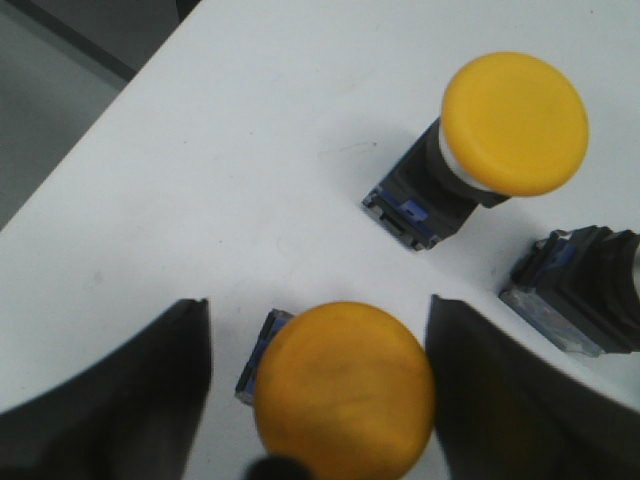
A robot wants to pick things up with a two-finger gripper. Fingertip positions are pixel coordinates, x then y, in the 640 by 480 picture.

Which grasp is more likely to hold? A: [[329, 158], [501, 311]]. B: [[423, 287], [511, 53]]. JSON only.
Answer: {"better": "B", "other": "slips"}

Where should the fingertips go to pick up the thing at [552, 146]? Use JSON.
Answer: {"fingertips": [[403, 83], [531, 240]]}

